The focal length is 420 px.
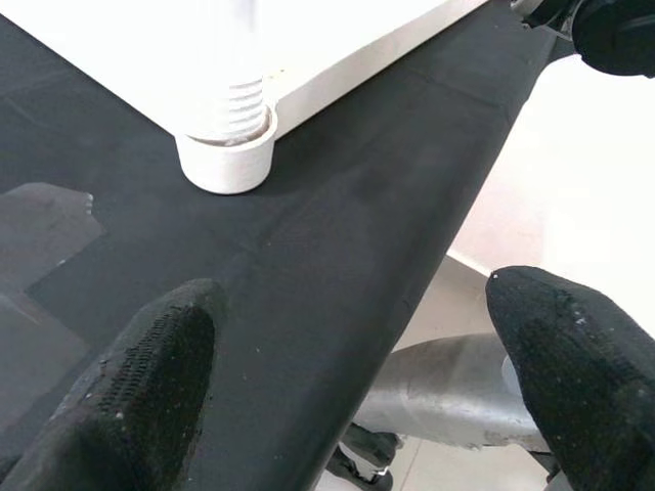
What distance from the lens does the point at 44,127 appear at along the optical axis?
0.251m

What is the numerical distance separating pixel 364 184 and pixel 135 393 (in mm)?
219

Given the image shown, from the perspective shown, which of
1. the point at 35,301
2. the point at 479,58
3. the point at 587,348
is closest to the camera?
the point at 587,348

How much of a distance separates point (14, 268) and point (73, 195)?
49 millimetres

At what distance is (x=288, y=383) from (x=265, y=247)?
75mm

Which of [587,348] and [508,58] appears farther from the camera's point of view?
[508,58]

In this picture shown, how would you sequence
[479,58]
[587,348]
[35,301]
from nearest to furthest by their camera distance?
[587,348] → [35,301] → [479,58]

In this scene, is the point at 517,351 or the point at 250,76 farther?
the point at 250,76

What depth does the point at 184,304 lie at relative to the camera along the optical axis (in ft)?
0.269

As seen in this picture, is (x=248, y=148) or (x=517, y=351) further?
(x=248, y=148)

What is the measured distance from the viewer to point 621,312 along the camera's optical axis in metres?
0.073

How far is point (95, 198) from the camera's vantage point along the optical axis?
0.227 metres

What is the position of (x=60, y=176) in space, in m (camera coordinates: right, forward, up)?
(-0.153, 0.231, 0.039)

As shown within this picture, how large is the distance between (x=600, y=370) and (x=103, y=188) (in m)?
0.244

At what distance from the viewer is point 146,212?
22.6cm

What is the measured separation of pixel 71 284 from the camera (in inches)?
7.70

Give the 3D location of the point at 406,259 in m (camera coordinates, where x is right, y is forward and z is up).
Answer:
(0.043, 0.235, -0.008)

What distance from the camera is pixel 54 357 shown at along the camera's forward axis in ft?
0.575

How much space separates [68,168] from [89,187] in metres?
0.020

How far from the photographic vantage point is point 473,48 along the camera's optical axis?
16.00 inches

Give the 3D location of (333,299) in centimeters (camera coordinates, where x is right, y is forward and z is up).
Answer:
(0.1, 21.2, -2.8)

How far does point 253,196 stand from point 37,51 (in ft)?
0.661

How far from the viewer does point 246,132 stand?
0.716 feet
